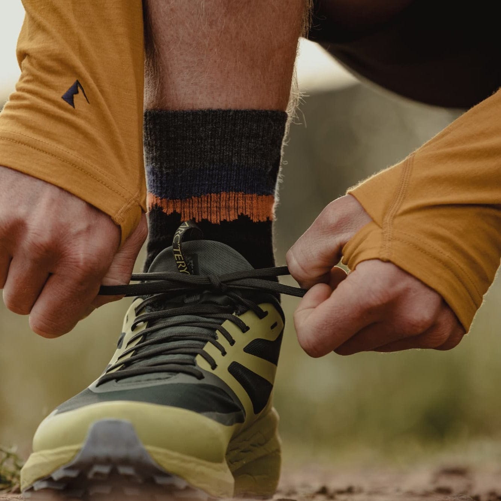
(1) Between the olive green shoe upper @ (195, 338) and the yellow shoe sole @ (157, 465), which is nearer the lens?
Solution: yellow shoe sole
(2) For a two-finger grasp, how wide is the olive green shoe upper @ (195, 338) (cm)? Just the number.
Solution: 10.7
